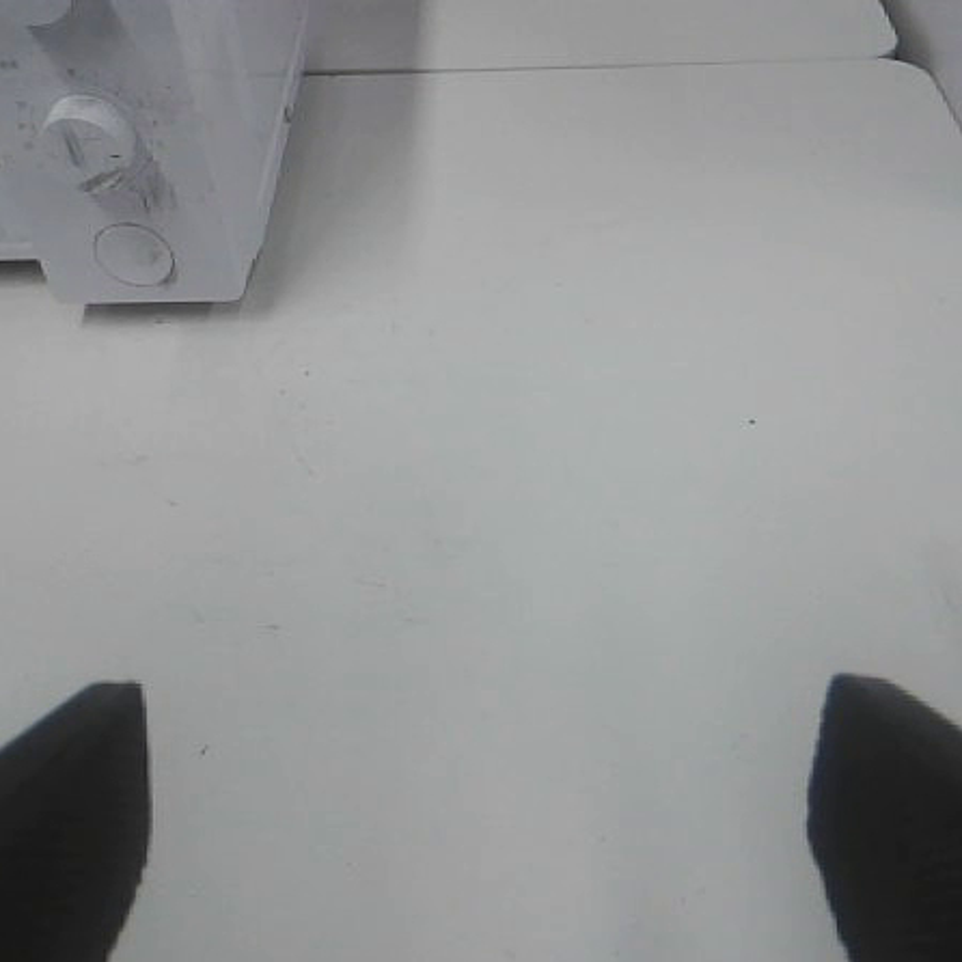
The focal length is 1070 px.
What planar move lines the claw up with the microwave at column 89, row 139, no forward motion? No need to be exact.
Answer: 15 centimetres to the left, 4 centimetres up
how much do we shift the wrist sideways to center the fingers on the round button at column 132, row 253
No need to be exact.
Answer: 15 centimetres to the left
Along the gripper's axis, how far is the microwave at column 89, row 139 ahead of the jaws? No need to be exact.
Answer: approximately 36 centimetres
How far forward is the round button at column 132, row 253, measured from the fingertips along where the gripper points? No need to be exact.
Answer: approximately 41 centimetres
